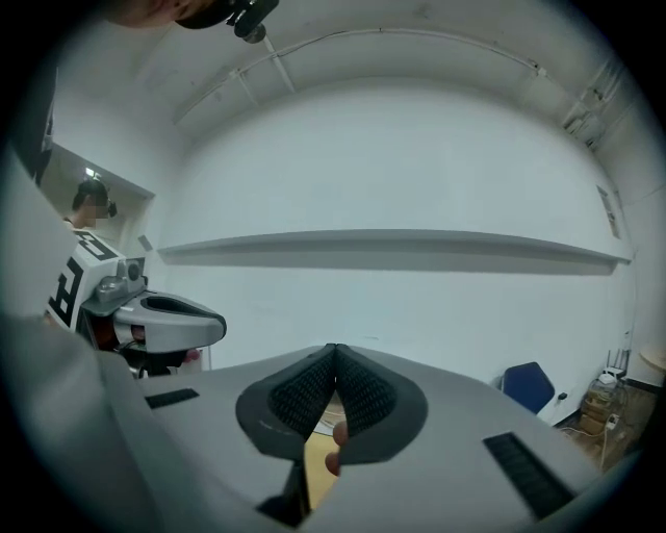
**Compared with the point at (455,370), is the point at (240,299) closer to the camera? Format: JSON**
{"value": false}

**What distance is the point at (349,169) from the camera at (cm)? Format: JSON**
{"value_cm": 75.7}

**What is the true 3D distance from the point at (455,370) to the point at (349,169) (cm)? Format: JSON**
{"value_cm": 120.0}

